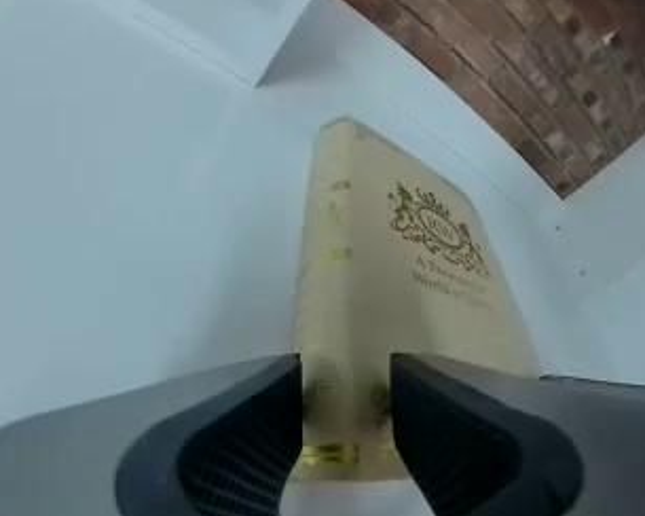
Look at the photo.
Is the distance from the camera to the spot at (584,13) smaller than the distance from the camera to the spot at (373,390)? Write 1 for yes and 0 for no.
0
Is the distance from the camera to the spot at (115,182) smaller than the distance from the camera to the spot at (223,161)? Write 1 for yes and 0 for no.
1
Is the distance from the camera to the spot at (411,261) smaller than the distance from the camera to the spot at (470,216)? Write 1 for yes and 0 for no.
1
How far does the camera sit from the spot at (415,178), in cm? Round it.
22
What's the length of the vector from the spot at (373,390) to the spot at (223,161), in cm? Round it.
16
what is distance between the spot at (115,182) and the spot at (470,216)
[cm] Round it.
25
